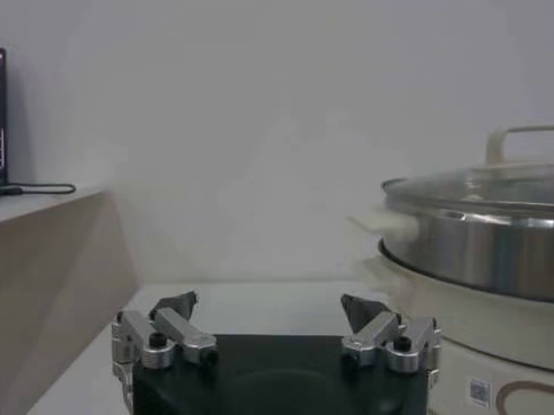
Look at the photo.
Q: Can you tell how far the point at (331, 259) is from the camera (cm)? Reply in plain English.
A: The distance between the lens and the point at (331, 259) is 73.9 centimeters.
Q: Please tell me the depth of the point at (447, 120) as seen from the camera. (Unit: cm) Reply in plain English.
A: The point at (447, 120) appears at a camera distance of 68.9 centimeters.
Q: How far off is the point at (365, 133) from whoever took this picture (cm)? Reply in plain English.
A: The z-distance from the camera to the point at (365, 133) is 70.1 centimeters.
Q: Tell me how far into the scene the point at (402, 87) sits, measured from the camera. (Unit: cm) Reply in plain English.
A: The camera depth at the point at (402, 87) is 68.4 centimeters.
